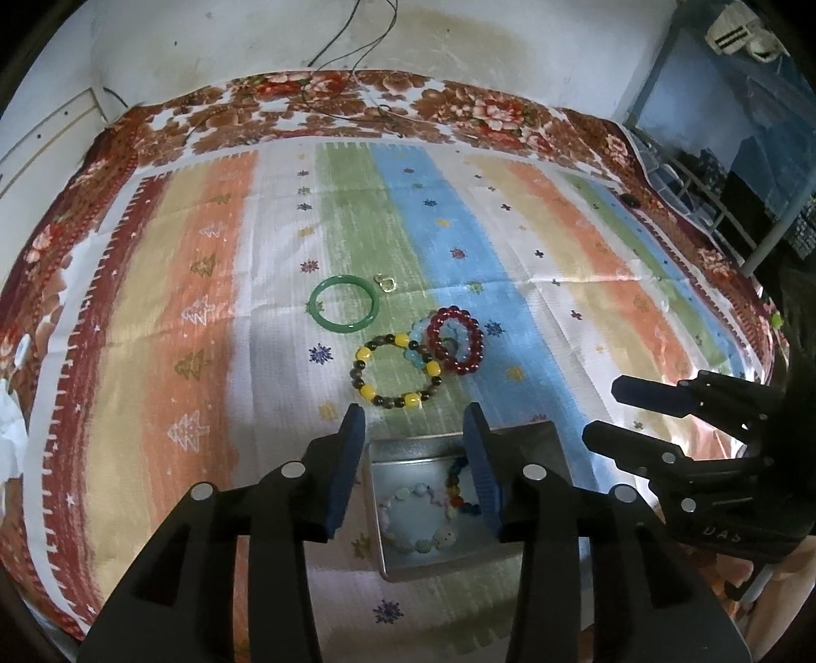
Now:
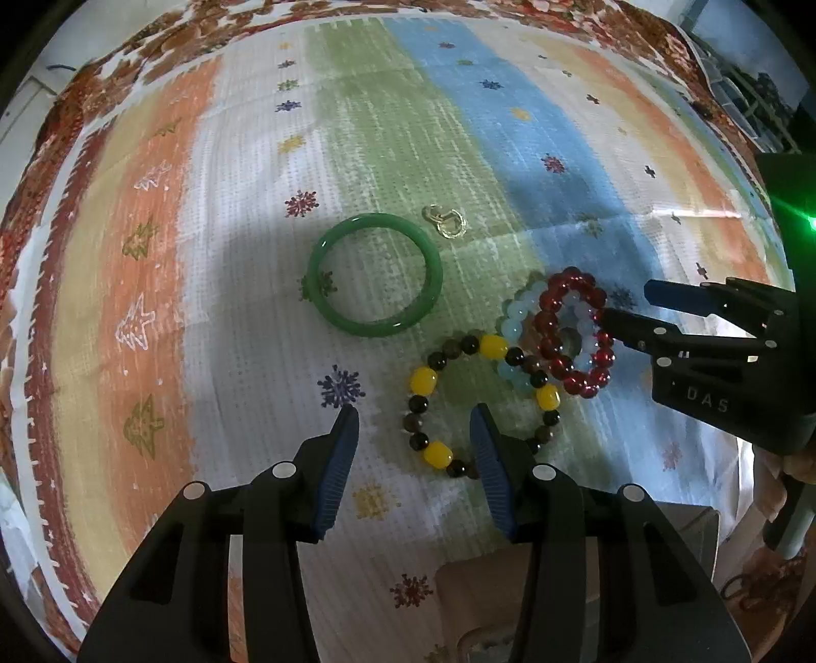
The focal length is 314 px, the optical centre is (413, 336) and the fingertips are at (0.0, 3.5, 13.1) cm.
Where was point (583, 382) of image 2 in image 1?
[454, 363]
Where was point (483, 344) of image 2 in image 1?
[397, 338]
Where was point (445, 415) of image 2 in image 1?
[374, 373]
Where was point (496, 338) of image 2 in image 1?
[404, 336]
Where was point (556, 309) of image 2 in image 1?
[440, 325]
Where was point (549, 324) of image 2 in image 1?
[434, 331]
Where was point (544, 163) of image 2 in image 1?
[451, 253]
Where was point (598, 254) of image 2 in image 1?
[478, 302]
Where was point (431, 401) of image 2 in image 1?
[367, 365]
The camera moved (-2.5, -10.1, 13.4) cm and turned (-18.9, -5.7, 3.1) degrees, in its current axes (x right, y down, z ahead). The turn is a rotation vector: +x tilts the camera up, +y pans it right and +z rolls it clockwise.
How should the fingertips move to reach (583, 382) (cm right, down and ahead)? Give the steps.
In image 1: (454, 363)
Lens distortion: large, but it has little effect on this depth
Without the rotation = (454, 363) rotated by (18.9, 5.7, -3.1) degrees = (487, 254)
Parallax in y = 254 - 382 = -128 px
Pixels from centre = 254 - 336 = -82 px
Depth = (focal length * move down - pixels from centre * move ahead) / parallax = (314 * (-10.1) - (-82) * 13.4) / (-128) = (-3171.4 - (-1098.8)) / (-128) = -2072.6 / (-128) = 16.2 cm
Right of the camera ≈ 9.8 cm
Down from the camera ≈ 2.7 cm
Offset = (right, down, depth) - fingertips = (9.8, 2.7, 16.2) - (0.0, 3.5, 13.1) = (9.8, -0.8, 3.1) cm
Would the fingertips close on that exact spot? no
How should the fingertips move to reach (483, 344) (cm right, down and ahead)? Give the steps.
In image 1: (397, 338)
Lens distortion: small
Without the rotation = (397, 338) rotated by (18.9, 5.7, -3.1) degrees = (426, 231)
Parallax in y = 231 - 344 = -113 px
Pixels from centre = 231 - 336 = -105 px
Depth = (focal length * move down - pixels from centre * move ahead) / parallax = (314 * (-10.1) - (-105) * 13.4) / (-113) = (-3171.4 - (-1407)) / (-113) = -1764.4 / (-113) = 15.6 cm
Right of the camera = (x - centre x) * depth / focal length = (483 - 413) * 15.6 / 314 = 3.5 cm
Down from the camera = (y - centre y) * depth / focal length = (344 - 336) * 15.6 / 314 = 0.4 cm
Offset = (right, down, depth) - fingertips = (3.5, 0.4, 15.6) - (0.0, 3.5, 13.1) = (3.5, -3.1, 2.5) cm
Would the fingertips close on that exact spot? no
